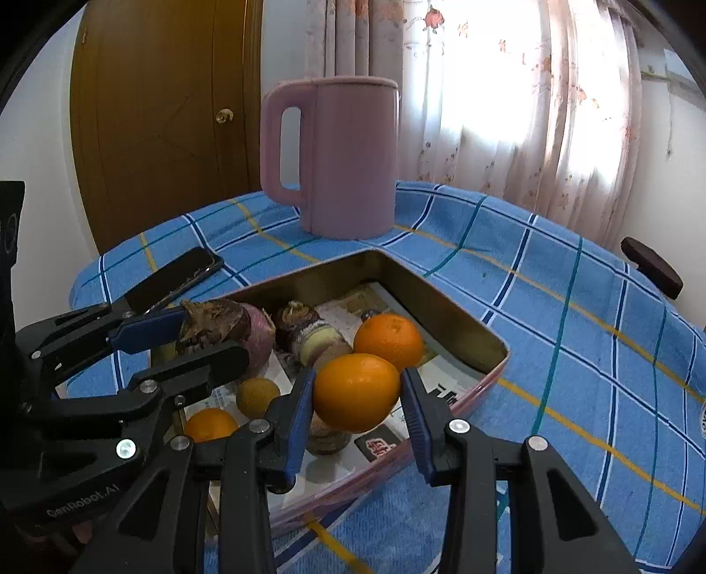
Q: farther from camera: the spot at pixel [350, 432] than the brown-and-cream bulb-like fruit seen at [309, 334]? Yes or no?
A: No.
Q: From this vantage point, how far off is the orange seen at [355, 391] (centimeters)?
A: 10.2 cm.
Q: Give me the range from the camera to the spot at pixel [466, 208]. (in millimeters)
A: 343 mm.
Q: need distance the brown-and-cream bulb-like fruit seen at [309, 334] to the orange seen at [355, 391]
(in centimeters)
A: 7.6 cm.
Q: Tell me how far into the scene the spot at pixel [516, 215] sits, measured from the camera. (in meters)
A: 0.308 m.
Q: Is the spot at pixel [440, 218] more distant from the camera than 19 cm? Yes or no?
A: Yes.
